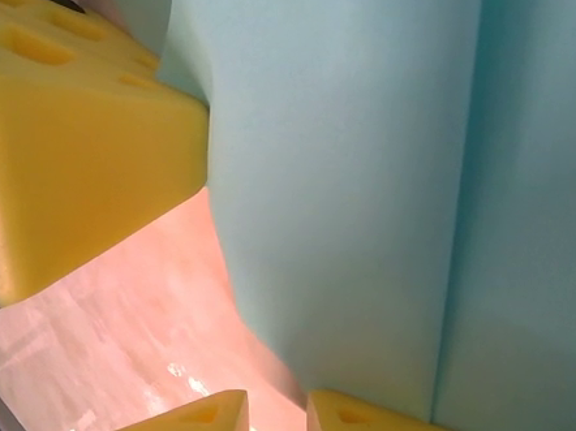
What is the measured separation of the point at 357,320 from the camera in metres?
0.080

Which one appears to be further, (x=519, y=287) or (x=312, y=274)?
(x=312, y=274)

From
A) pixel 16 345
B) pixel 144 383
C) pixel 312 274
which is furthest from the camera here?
pixel 16 345

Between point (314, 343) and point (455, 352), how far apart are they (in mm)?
26

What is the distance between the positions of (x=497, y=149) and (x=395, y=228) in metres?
0.018

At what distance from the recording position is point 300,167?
0.254ft

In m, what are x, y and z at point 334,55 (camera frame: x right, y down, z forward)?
(0.006, -0.021, 0.068)

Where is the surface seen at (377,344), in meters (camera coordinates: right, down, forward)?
(0.014, 0.020, 0.078)

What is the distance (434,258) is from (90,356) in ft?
0.432

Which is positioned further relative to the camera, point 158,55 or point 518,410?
point 158,55

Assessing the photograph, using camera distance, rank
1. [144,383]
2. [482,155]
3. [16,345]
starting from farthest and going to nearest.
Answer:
[16,345] → [144,383] → [482,155]

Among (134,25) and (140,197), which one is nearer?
(140,197)

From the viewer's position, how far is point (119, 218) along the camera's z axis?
7.2 centimetres

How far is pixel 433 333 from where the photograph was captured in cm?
7.1

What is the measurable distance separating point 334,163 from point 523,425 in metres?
0.043

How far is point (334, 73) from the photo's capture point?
0.225 feet

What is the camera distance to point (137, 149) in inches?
2.80

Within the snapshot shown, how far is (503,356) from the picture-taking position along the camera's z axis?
0.213 ft

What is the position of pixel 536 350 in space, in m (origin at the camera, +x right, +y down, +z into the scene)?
(0.030, 0.016, 0.062)

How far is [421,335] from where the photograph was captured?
0.237 feet

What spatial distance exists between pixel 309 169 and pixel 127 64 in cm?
3.4

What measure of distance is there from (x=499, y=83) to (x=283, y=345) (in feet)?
0.192

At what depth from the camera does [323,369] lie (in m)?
0.088
